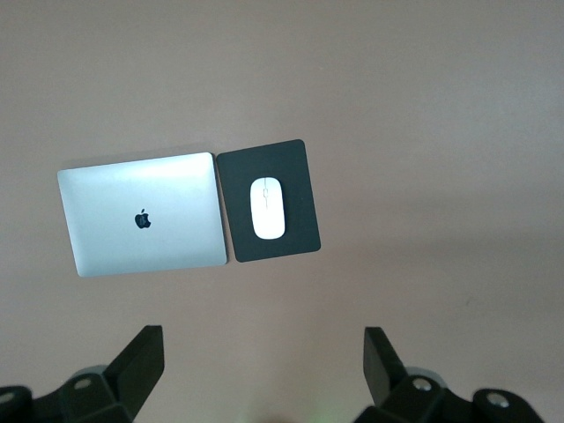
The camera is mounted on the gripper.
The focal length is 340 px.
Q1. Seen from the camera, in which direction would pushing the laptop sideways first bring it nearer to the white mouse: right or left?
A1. right

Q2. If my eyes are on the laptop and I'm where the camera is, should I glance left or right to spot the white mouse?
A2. right

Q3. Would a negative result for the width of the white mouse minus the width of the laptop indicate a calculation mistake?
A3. no

